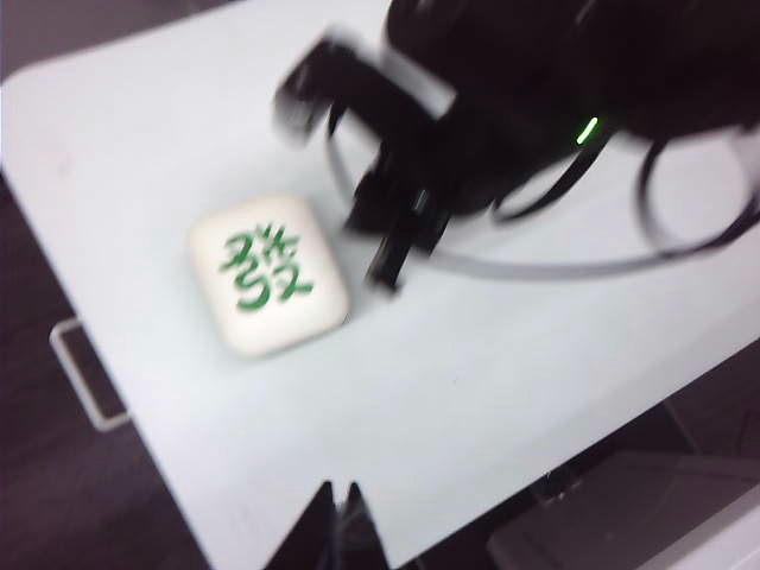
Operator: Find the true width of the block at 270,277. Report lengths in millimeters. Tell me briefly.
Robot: In reality, the block at 270,277 is 84 mm wide.
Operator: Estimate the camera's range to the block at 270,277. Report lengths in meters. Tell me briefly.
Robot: The block at 270,277 appears at a camera distance of 0.334 m.
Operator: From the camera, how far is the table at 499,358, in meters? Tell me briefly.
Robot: The range from the camera to the table at 499,358 is 0.410 m.
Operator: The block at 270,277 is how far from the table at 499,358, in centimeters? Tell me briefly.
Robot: The distance of the table at 499,358 from the block at 270,277 is about 18.5 cm.
